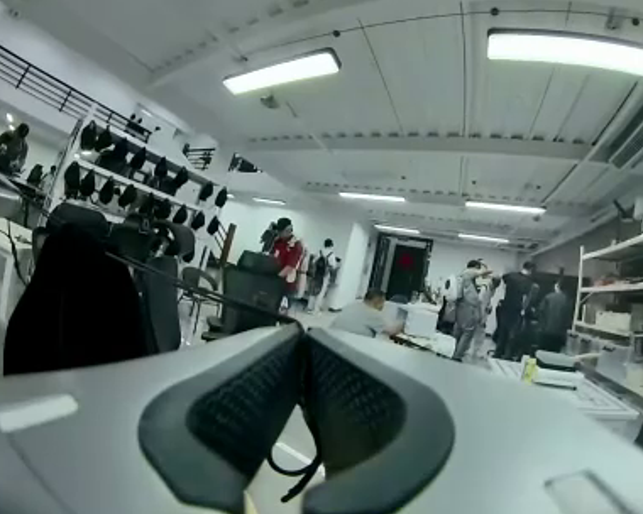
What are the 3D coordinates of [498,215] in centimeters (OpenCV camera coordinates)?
(319.5, -62.1, 410.1)

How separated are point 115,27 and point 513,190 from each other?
227.84 inches

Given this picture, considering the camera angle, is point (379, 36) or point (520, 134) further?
point (520, 134)

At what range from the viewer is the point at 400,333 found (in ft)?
8.356

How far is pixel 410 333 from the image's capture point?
2.549 m

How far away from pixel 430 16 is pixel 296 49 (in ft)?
3.823

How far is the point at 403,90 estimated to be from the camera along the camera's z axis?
2048 millimetres

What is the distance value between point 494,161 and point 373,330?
259.7cm

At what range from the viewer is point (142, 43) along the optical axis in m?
1.775

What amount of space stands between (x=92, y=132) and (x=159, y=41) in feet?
3.979

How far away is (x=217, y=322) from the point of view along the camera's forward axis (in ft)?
4.999

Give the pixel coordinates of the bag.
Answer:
(78, 303)

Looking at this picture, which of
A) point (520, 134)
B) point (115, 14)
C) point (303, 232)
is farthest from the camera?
point (303, 232)

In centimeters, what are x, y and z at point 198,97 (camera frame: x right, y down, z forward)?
(-170.5, -214.8, 282.9)

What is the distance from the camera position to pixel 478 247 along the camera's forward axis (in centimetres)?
477.1

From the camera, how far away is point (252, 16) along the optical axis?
1418 mm

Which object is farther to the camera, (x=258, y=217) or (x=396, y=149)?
(x=258, y=217)

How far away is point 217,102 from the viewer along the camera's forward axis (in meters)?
2.909
